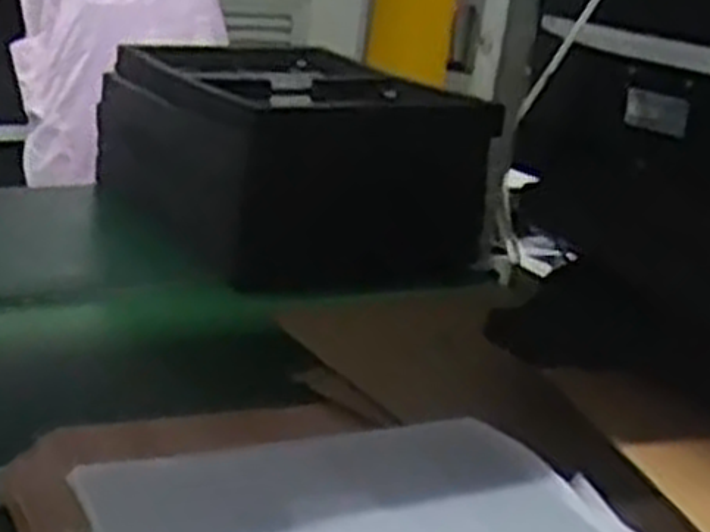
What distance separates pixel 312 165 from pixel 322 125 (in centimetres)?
4.2

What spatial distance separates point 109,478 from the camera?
2.061 feet

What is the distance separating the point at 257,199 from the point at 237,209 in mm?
23

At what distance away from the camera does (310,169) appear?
1.176 m

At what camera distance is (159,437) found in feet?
2.505

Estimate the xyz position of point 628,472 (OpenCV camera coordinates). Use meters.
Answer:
(0.161, 0.122, 0.697)

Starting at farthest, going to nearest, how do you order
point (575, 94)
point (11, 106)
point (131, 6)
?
point (11, 106) > point (131, 6) > point (575, 94)

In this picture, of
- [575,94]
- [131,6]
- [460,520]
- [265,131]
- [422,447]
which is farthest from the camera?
[131,6]

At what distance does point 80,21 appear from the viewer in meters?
2.117

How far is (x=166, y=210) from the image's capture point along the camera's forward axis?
1278 millimetres

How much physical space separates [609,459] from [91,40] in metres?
1.630

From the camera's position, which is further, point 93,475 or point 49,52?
point 49,52

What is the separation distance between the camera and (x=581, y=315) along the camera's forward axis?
81.4 cm

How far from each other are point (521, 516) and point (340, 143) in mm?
614

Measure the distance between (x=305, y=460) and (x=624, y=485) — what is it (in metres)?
0.192

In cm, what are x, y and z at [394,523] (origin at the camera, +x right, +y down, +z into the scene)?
(2.1, 13.5, 60.9)

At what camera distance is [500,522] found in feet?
2.055

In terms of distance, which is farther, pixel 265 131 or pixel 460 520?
pixel 265 131

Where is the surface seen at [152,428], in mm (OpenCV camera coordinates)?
(-137, 110, 773)

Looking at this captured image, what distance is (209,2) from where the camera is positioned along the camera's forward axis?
2.212 meters

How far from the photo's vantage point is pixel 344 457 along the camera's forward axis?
2.195 feet

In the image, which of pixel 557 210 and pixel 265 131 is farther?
pixel 557 210

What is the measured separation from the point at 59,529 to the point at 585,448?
1.058ft
